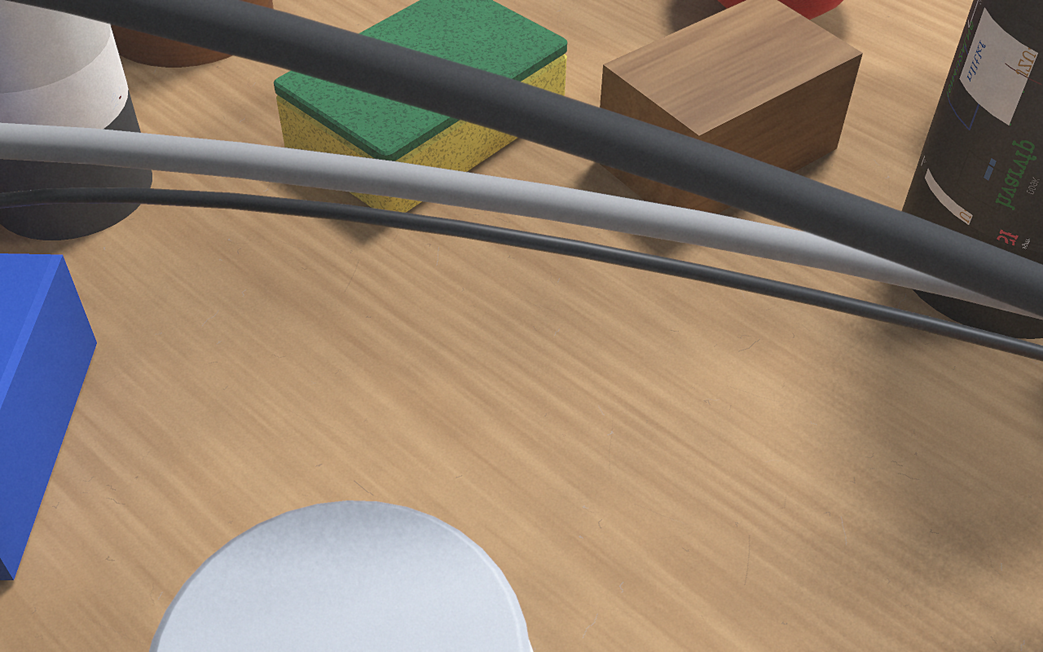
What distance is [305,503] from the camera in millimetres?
347

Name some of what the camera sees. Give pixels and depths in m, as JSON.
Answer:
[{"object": "block", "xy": [737, 90], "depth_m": 0.414}]

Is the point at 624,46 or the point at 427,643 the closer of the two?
the point at 427,643

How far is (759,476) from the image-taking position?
1.168ft

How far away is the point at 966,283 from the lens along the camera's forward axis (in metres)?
0.199

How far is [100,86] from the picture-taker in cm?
39.5

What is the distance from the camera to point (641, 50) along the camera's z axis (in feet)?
1.410

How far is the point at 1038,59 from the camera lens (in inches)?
12.90

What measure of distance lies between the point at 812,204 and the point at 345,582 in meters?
0.101

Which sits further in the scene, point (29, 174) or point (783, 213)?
point (29, 174)

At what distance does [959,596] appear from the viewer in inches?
12.95

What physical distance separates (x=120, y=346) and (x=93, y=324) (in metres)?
0.015

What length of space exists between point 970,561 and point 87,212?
31.8 cm

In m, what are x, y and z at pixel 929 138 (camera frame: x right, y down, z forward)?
(0.137, -0.063, 0.388)

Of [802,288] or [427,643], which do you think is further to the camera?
[802,288]

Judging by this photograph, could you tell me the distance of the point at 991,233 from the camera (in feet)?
1.216

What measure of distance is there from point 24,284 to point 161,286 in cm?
6.6

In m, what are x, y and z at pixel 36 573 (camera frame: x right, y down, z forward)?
(-0.139, 0.071, 0.330)
